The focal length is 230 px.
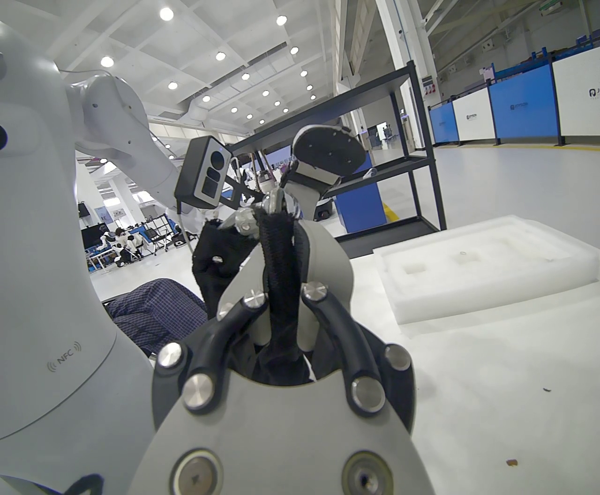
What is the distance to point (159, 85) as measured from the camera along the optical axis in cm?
512.6

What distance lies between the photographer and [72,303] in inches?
9.84

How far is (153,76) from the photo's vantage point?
475.4 centimetres

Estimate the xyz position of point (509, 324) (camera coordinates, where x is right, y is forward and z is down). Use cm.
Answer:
(30.3, 28.6, 11.7)

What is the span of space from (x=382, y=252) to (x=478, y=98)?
4773 mm

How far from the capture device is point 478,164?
3.035 metres

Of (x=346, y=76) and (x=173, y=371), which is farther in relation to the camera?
(x=346, y=76)

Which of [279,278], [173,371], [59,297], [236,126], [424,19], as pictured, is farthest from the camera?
[236,126]

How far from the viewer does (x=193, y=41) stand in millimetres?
4320

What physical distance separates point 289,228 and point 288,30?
6724 mm

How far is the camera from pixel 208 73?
17.812ft

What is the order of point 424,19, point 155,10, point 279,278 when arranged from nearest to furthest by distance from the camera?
point 279,278, point 155,10, point 424,19

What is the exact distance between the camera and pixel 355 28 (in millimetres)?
5051

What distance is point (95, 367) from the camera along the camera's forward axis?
10.02 inches

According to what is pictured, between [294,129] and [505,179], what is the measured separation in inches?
105.08

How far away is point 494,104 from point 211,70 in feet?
19.398

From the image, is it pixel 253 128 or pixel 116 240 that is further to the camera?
pixel 253 128

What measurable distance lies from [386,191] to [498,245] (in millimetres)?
3473

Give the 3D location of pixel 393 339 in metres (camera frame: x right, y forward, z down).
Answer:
(0.160, 0.341, 0.154)

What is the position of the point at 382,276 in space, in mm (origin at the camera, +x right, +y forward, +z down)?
(175, 425, 71)

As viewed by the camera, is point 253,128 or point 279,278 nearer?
point 279,278

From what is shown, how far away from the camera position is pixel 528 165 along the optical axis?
238.1 cm

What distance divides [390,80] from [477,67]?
602.9 centimetres
